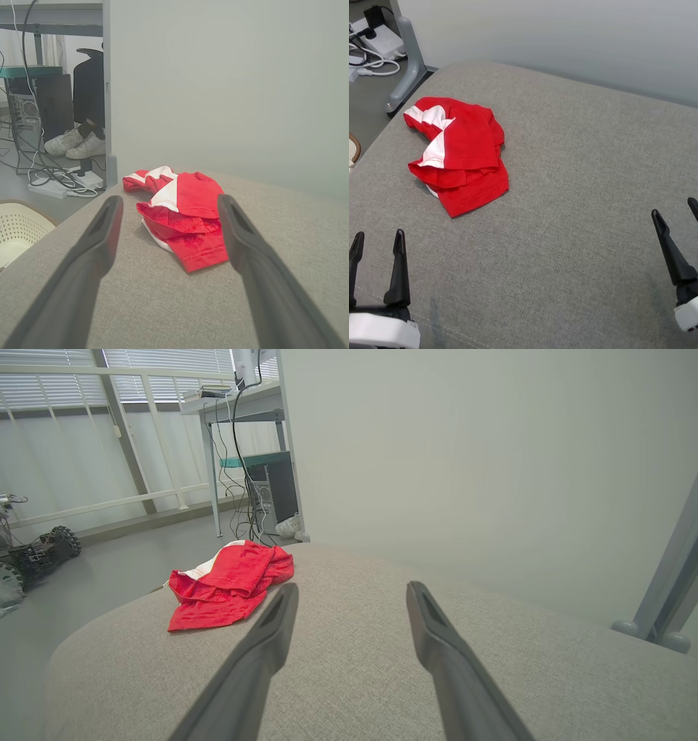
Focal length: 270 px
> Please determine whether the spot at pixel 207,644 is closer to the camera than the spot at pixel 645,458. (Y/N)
Y
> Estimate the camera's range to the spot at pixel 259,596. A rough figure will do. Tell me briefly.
Somewhere near 364 millimeters.
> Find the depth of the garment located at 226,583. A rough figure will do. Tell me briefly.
That's 364 millimeters.
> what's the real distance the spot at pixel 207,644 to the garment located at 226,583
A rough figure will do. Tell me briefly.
They're about 92 millimeters apart.
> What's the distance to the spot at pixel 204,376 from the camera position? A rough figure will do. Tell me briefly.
About 1909 millimeters from the camera.
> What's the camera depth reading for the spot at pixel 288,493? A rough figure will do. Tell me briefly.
Roughly 1674 millimeters.
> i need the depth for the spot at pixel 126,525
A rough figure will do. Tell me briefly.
It's roughly 1955 millimeters from the lens.
